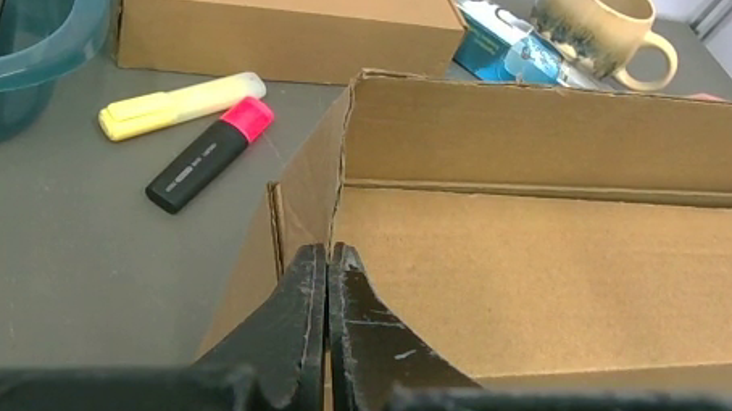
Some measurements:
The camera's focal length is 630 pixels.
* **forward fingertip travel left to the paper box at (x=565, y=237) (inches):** 1.3
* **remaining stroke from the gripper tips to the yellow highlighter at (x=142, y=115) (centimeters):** 20.4
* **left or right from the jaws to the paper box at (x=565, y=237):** right
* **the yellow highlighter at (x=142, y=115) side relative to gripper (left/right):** left
